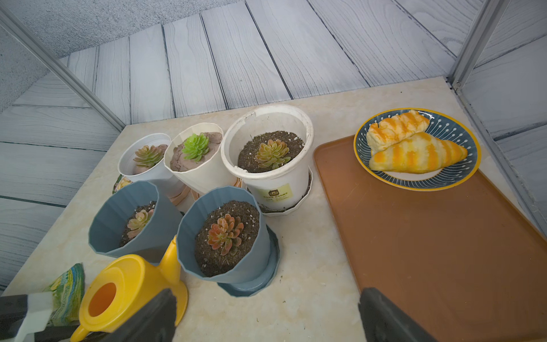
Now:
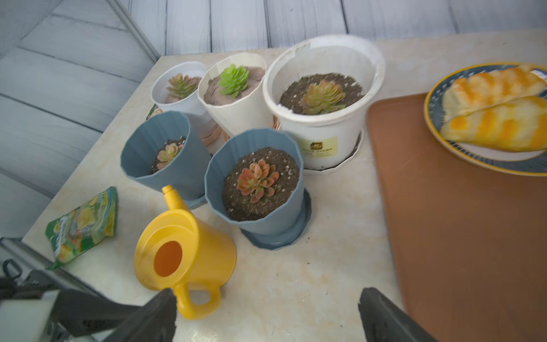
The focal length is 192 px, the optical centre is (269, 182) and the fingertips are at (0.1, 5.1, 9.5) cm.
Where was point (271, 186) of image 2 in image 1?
[238, 236]
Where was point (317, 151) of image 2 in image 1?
[276, 197]
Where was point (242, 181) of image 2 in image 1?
[212, 236]
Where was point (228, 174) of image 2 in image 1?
[199, 231]
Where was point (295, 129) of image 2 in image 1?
[253, 182]
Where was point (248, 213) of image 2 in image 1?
[220, 266]
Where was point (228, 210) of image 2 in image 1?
[201, 266]
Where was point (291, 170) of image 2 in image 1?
[254, 219]
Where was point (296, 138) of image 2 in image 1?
[255, 190]
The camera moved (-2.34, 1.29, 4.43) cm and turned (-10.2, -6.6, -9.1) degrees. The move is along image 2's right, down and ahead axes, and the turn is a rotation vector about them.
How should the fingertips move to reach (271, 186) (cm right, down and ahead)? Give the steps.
Match in image 1: (238, 236)
Lens distortion: small
With the camera's turn undone = (238, 236) rotated by (10.2, 6.6, 9.1) degrees = (256, 197)
Parallax in x = 256 - 271 = -15 px
Pixels from centre = 256 - 269 = -13 px
Depth = (focal length * move right - pixels from centre * move ahead) / parallax = (192 * (-2.34) - (-13) * 4.43) / (-15) = (-449.28 - (-57.59)) / (-15) = -391.69 / (-15) = 26.1 cm
Right of the camera = (x - centre x) * depth / focal length = (271 - 269) * 26.1 / 192 = 0.3 cm
Down from the camera = (y - centre y) * depth / focal length = (186 - 182) * 26.1 / 192 = 0.5 cm
From the fingertips = (right, down, depth) - fingertips = (0.3, 0.5, 26.1) - (0.1, 5.1, 9.5) = (0.2, -4.6, 16.6) cm
Would closing now pinch that exact spot? no
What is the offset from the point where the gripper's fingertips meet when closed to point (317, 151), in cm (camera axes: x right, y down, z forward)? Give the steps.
Match in image 1: (276, 197)
Lens distortion: small
With the camera's turn undone = (276, 197) rotated by (10.2, 6.6, 9.1) degrees = (299, 166)
Parallax in x = 299 - 317 = -18 px
Pixels from centre = 299 - 269 = 30 px
Depth = (focal length * move right - pixels from centre * move ahead) / parallax = (192 * (-2.34) - 30 * 4.43) / (-18) = (-449.28 - 132.9) / (-18) = -582.18 / (-18) = 32.3 cm
Right of the camera: about 8.1 cm
Down from the camera: about -4.8 cm
From the fingertips = (right, down, depth) - fingertips = (8.1, -4.8, 32.3) - (0.1, 5.1, 9.5) = (8.0, -9.9, 22.8) cm
Would closing now pinch that exact spot? no
